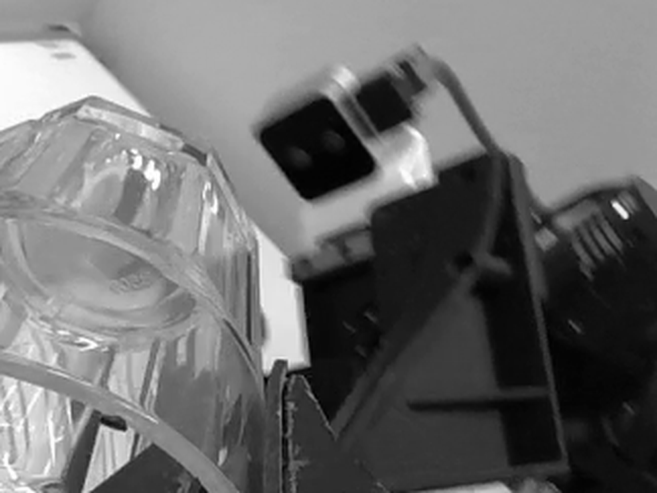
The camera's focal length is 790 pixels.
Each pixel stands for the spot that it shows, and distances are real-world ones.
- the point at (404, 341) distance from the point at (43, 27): 83.4 cm
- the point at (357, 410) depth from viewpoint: 19.2 cm
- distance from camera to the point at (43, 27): 91.5 cm
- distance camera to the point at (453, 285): 22.4 cm
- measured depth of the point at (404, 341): 21.2 cm
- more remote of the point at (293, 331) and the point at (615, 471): the point at (293, 331)
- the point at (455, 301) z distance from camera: 22.3 cm
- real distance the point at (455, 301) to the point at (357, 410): 4.9 cm
